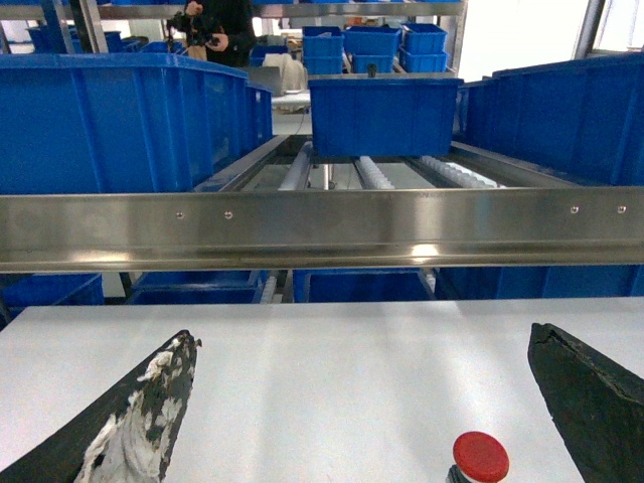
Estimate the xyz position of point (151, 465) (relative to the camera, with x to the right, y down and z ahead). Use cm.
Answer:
(-3.5, 4.2, 7.9)

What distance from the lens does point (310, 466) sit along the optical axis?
13.98 inches

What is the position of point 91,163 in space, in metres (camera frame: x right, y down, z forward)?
(-0.271, -0.100, 0.460)

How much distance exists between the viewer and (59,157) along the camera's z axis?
45.9 cm

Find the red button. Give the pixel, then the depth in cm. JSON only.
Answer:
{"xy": [478, 456], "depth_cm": 27.6}

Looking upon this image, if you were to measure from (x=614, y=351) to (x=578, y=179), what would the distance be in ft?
0.72

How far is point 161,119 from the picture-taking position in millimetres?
448

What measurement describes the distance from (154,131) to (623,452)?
486 mm

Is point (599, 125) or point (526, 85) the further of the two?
point (526, 85)

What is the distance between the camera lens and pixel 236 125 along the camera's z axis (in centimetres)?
75.6

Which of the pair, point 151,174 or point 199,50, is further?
point 199,50

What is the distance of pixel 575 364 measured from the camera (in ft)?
0.28

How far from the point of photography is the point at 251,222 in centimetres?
47.5

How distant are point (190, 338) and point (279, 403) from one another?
0.35 meters

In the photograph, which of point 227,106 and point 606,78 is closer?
point 606,78

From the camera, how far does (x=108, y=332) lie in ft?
1.70

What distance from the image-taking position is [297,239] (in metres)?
0.49

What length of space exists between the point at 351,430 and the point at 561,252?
0.34 m
